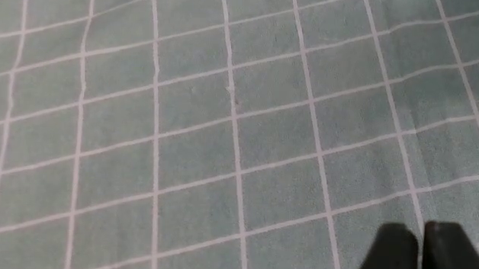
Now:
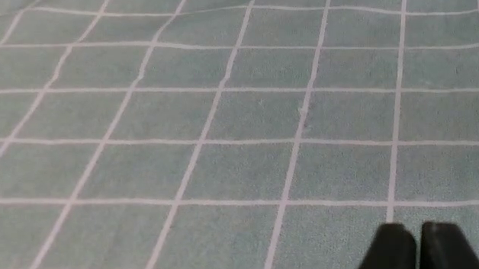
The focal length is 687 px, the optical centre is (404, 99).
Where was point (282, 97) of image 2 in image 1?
[210, 80]
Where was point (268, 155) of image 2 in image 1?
[214, 135]
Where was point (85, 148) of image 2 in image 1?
[64, 165]
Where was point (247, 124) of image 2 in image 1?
[189, 112]
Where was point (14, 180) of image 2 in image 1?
[20, 207]
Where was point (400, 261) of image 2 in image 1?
on the gripper
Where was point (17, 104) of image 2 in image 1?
out of view
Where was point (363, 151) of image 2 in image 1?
[287, 114]
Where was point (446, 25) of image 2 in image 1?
out of view
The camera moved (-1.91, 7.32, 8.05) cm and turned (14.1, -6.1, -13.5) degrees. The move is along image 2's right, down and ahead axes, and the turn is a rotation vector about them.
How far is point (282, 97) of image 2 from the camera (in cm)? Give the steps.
In image 1: (210, 80)
Lens distortion: small
Without the rotation = (210, 80) rotated by (-14.1, 6.1, 13.5) degrees = (274, 212)
Parallax in y = 212 − 97 = 115 px
Pixels from centre = 212 − 99 = 113 px
Depth = (focal length × move down − pixels from centre × move ahead) / parallax = (687 × 7.32 − 113 × 8.05) / 115 = (5028.84 − 909.65) / 115 = 4119.19 / 115 = 35.8 cm
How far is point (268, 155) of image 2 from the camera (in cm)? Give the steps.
In image 1: (214, 135)
Lens distortion: small
Without the rotation = (214, 135) rotated by (-14.1, 6.1, 13.5) degrees = (262, 267)
Parallax in y = 267 − 155 = 112 px
Pixels from centre = 267 − 99 = 168 px
Depth = (focal length × move down − pixels from centre × move ahead) / parallax = (687 × 7.32 − 168 × 8.05) / 112 = (5028.84 − 1352.4) / 112 = 3676.44 / 112 = 32.8 cm
